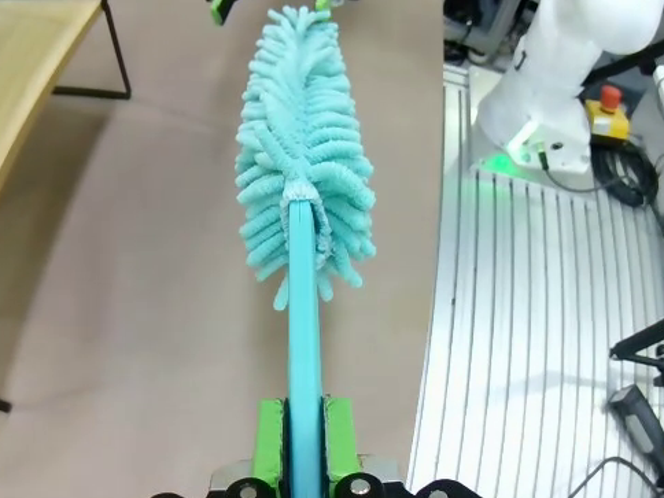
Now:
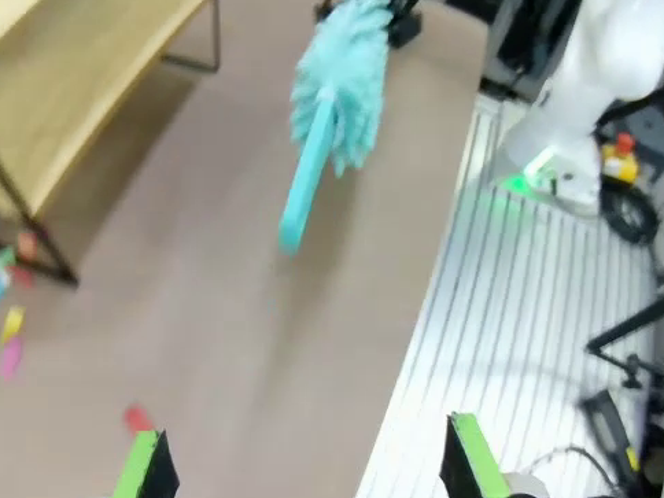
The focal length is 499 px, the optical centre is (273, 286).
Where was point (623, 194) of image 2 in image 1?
[615, 151]
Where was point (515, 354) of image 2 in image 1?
[532, 367]
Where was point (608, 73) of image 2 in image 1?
[598, 29]
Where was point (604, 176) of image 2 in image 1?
[593, 136]
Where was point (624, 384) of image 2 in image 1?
[656, 380]
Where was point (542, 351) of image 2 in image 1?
[561, 357]
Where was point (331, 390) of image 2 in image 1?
hidden
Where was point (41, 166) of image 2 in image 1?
out of view
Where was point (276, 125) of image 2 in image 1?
[211, 154]
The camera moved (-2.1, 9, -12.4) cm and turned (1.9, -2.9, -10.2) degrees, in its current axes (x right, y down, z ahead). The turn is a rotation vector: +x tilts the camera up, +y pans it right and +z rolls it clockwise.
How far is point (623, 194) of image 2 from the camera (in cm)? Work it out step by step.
Match in image 1: (615, 151)
Lens distortion: too large to triangulate
Estimated depth ≈ 85.2 cm
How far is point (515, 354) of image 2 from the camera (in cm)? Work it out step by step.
Match in image 1: (532, 367)
Lens distortion: too large to triangulate
Estimated depth ≈ 73.2 cm
